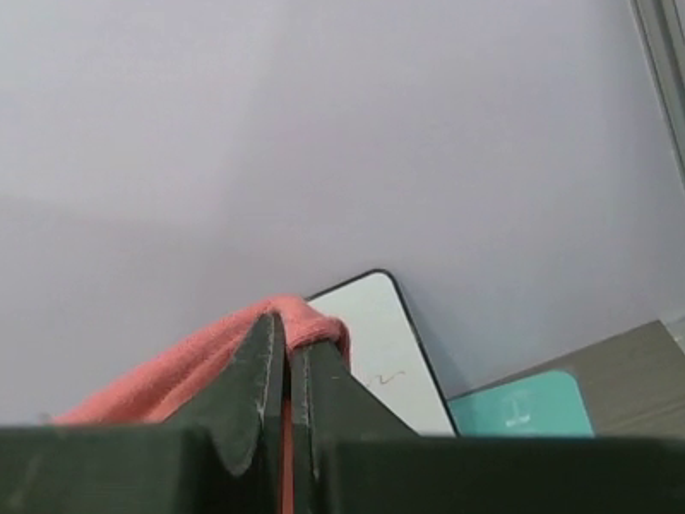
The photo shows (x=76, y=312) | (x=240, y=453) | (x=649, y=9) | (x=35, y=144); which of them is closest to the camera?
(x=240, y=453)

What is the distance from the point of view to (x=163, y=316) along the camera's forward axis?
90.9 centimetres

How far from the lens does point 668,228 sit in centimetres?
85.3

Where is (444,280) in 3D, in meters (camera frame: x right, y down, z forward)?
(0.132, 0.030, 0.890)

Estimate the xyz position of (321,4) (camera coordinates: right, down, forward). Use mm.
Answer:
(-24, -270, 714)

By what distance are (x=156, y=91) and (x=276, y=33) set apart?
154 millimetres

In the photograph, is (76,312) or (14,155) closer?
(14,155)

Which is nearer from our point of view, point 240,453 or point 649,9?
point 240,453

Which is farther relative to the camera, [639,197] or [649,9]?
[639,197]

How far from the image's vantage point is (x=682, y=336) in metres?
0.892

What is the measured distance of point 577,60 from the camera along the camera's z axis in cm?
74.6

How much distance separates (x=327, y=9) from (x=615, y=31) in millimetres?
309

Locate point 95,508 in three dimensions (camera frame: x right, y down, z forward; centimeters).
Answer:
(-1.3, 1.4, 3.6)

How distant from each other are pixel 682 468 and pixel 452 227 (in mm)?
825

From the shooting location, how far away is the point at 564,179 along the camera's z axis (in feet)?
2.684

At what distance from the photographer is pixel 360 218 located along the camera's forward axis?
33.17 inches

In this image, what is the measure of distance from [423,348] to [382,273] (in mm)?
108

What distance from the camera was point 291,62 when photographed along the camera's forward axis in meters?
0.745

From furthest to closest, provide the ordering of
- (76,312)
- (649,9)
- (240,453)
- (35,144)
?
(76,312) > (35,144) > (649,9) > (240,453)

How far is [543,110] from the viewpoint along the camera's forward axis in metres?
0.776

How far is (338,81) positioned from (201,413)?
0.700 m

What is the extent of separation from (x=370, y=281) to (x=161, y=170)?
29.8 cm

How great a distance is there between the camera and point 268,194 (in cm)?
82.4
